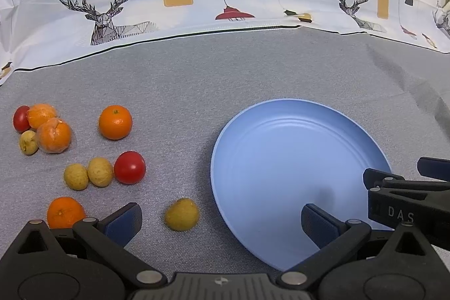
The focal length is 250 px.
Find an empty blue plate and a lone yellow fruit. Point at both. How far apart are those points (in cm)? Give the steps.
Empty blue plate: at (283, 156), depth: about 25.8 cm
Lone yellow fruit: at (182, 213), depth: about 19.5 cm
Offset across the image: about 10.7 cm
Depth offset = 25.8 - 19.5 = 6.3 cm
Straight-line distance = sqrt(offset across the image^2 + depth offset^2) = sqrt(10.7^2 + 6.3^2) = 12.4 cm
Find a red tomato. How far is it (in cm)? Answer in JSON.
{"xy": [130, 167], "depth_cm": 21.5}
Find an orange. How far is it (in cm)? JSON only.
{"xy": [64, 212], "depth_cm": 17.3}
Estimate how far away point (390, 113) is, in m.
0.33
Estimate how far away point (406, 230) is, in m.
0.07
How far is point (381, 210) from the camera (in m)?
0.13
